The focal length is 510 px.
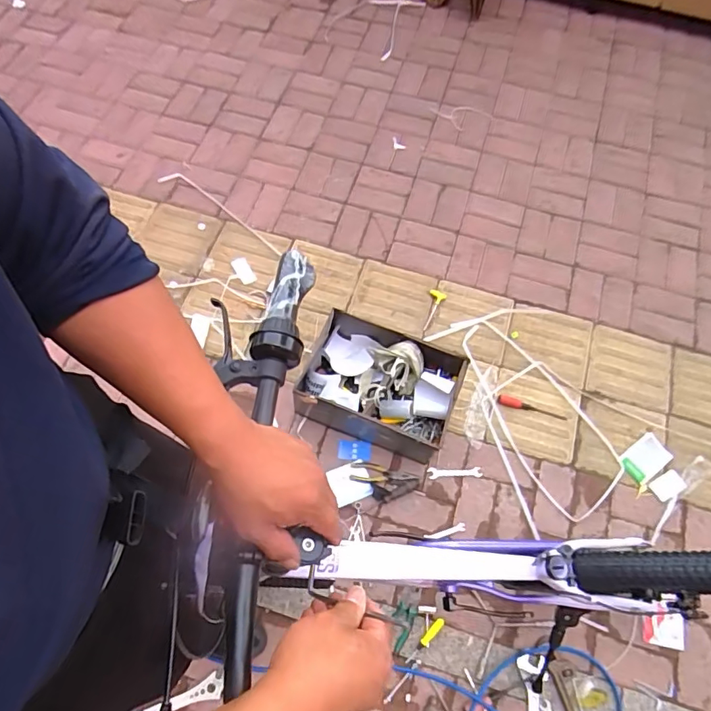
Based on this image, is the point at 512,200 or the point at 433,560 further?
the point at 512,200

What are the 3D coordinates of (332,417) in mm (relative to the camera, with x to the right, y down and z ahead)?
(-61, 163, 1294)

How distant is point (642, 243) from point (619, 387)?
22.37 inches

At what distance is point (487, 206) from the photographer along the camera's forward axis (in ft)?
6.029

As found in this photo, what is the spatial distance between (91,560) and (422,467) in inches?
43.89

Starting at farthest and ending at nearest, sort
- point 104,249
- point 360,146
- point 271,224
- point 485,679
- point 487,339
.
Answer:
point 360,146
point 271,224
point 487,339
point 485,679
point 104,249

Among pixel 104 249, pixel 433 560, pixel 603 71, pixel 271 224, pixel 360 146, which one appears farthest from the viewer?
pixel 603 71

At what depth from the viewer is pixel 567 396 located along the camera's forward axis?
152.5cm

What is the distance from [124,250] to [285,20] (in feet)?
7.607

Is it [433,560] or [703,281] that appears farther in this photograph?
[703,281]

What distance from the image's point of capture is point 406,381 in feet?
4.552

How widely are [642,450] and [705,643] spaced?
495 mm

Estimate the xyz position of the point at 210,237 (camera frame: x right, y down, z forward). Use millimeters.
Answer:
(-486, -388, 1713)

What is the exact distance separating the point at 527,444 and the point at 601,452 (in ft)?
0.678

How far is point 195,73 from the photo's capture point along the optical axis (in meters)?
2.129

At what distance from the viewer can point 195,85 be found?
2079 millimetres

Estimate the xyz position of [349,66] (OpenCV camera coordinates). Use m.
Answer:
(-0.029, -1.166, 2.165)

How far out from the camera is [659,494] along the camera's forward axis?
1.406 meters

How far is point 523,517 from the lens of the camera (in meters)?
1.346

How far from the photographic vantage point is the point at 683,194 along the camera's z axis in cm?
195.8

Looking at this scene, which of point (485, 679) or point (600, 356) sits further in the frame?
point (600, 356)

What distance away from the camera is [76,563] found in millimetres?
335

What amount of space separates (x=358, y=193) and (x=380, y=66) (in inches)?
26.00
